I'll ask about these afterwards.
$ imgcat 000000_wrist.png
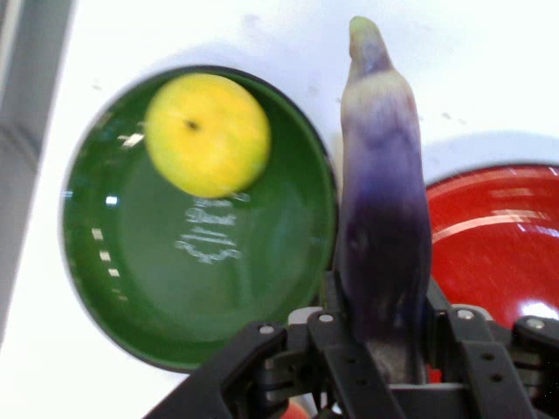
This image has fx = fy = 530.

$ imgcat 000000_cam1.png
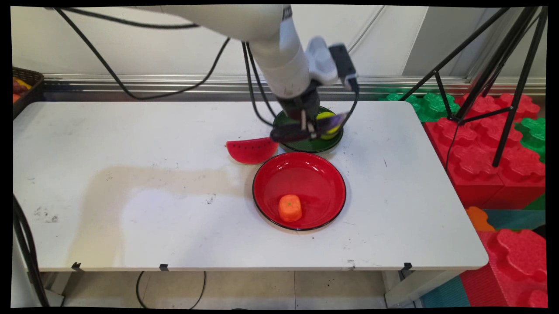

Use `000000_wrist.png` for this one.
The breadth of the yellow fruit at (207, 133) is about 8.8 cm.
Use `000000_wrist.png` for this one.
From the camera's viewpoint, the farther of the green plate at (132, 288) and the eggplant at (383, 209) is the green plate.
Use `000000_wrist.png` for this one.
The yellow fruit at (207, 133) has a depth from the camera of 34.0 cm.
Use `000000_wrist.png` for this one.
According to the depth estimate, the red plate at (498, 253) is 34.4 cm from the camera.
